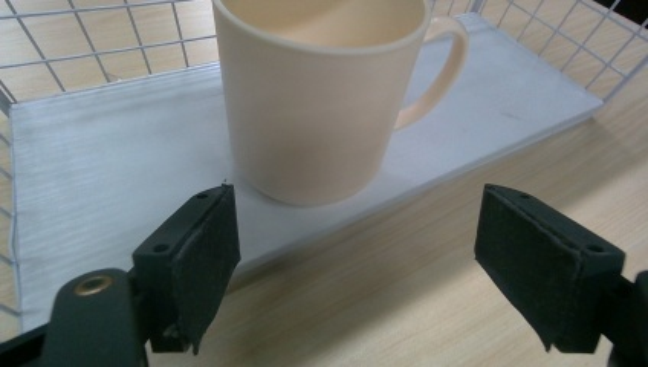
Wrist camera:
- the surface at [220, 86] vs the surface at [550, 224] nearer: the surface at [550, 224]
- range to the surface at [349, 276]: 0.171m
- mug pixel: [321, 98]
